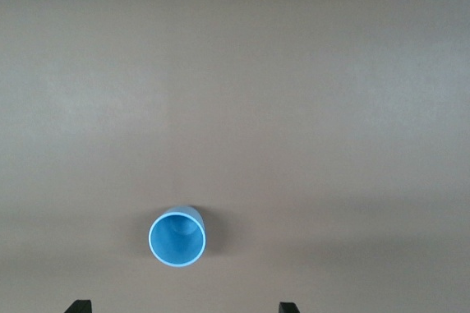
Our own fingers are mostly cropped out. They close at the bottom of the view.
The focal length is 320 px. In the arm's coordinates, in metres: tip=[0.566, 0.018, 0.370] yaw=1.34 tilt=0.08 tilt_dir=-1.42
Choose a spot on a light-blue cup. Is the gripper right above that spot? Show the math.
Light-blue cup: pixel (177, 235)
Spot straight below the gripper: (216, 197)
Gap right in the image ≈ -0.066 m
Gap up in the image ≈ -0.063 m
Image right, in the arm's axes = (cos(yaw), sin(yaw)) = (cos(1.34), sin(1.34)) = (0.229, 0.973)
Image up, in the arm's axes = (-sin(yaw), cos(yaw)) = (-0.973, 0.229)
Move = gap right × image right + gap up × image up = -0.066 × (0.229, 0.973) + (-0.063) × (-0.973, 0.229) = (0.046, -0.079) m
Goal = tip + move = (0.566, 0.018) + (0.046, -0.079) = (0.612, -0.061) m
Distance to move = √(0.046² + (-0.079)²) = 0.091 m
Lined up (within 0.02 m)? 0.091 ≥ 0.02, so no
